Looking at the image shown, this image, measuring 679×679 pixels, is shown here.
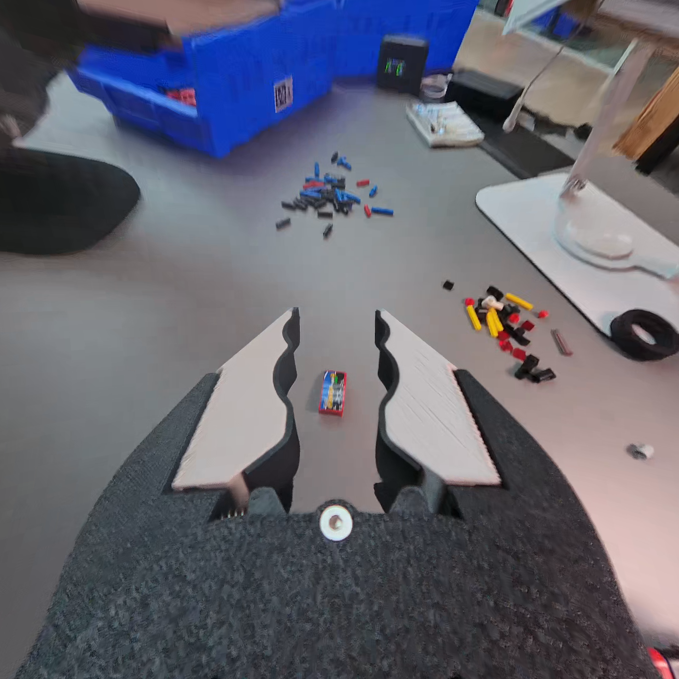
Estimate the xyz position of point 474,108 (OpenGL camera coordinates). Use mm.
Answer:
(216, 370, -456)

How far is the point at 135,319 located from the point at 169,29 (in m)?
0.180

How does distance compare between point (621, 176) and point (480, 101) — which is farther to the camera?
point (480, 101)

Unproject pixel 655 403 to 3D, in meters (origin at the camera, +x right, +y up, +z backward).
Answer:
(0.234, -0.048, -0.212)

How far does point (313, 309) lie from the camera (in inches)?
9.32

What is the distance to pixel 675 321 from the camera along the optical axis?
0.817 ft

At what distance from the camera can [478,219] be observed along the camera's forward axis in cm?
31.3

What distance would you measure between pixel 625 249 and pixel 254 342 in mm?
370

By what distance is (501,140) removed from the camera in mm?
410

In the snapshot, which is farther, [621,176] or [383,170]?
[621,176]

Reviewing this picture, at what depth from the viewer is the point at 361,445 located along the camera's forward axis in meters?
0.184

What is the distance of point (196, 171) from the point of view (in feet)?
1.066

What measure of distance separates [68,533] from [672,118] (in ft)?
9.358

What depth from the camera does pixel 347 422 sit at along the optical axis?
0.626 ft

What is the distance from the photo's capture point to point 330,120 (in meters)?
0.409

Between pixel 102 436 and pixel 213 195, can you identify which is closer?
pixel 102 436

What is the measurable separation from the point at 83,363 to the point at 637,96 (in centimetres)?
409.2

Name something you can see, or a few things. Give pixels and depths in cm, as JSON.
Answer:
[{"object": "small red tile", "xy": [333, 392], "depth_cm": 19.3}, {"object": "blue bin", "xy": [238, 73], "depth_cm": 30.0}, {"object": "grey table", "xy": [183, 293], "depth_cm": 23.6}]
